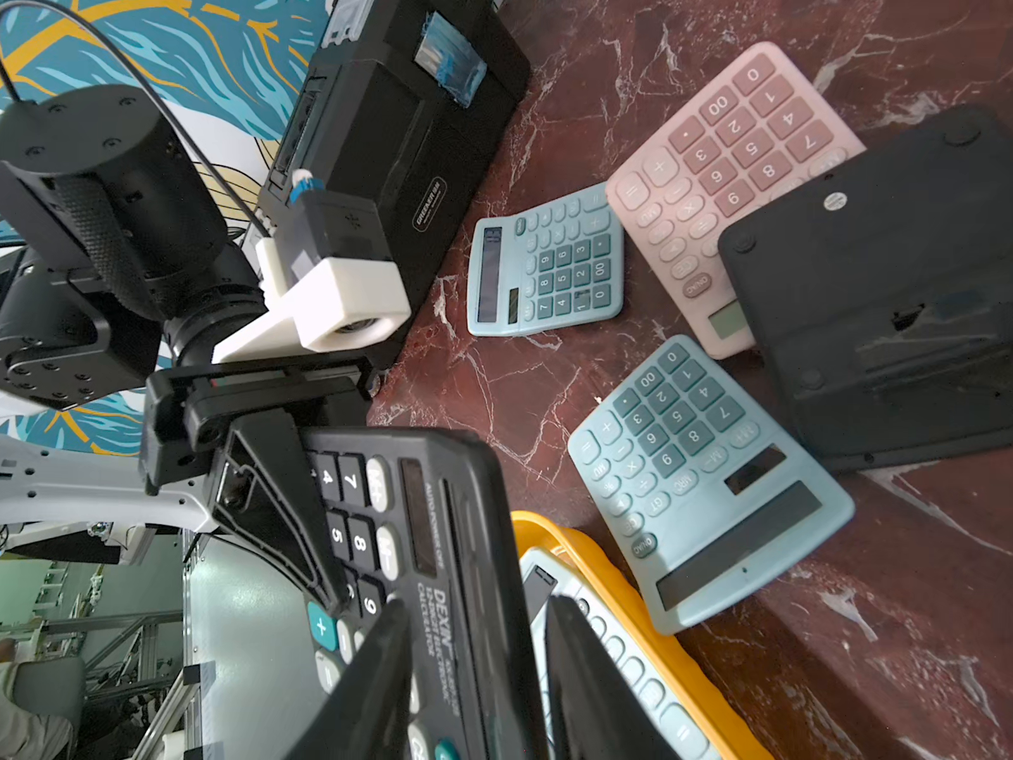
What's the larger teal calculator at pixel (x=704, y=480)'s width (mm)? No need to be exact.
around 146 millimeters
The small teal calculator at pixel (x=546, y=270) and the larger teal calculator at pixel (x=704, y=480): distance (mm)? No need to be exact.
around 210 millimeters
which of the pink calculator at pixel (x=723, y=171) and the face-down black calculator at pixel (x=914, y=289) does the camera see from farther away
the pink calculator
